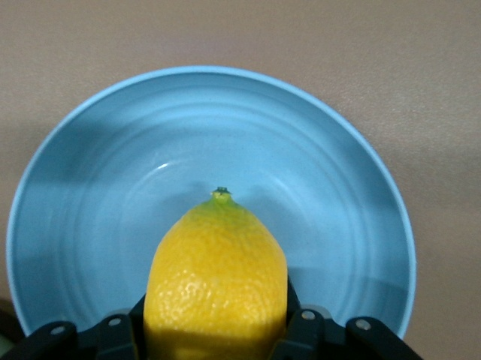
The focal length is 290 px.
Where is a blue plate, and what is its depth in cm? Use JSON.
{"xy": [98, 194], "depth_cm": 15.2}
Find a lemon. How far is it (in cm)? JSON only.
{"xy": [216, 285], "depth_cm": 9.6}
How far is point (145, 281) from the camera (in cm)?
16.3
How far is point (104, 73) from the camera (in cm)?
15.5
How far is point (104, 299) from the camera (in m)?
0.161
